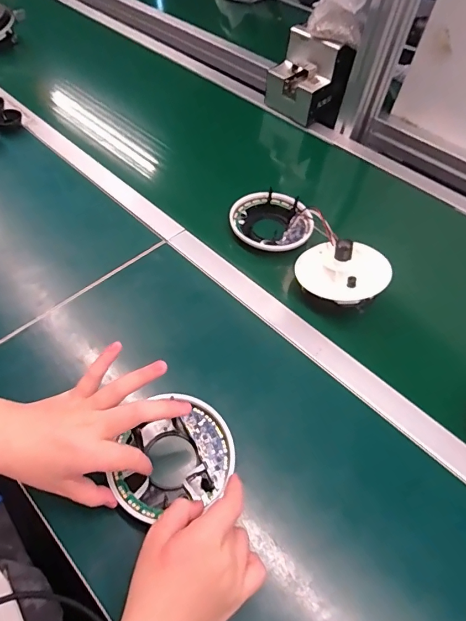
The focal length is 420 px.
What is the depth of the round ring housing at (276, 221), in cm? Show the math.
Edges: (228, 221), (314, 221)
Physical span: about 14.2 cm
Apparent span = 314 - 228 = 86 px
Distance from the camera = focal length * physical span / apparent span = 420 * 14.2 / 86 = 69.3 cm
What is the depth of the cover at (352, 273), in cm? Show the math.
Edges: (294, 273), (392, 273)
Physical span: about 13.6 cm
Apparent span = 392 - 294 = 98 px
Distance from the camera = focal length * physical span / apparent span = 420 * 13.6 / 98 = 58.3 cm
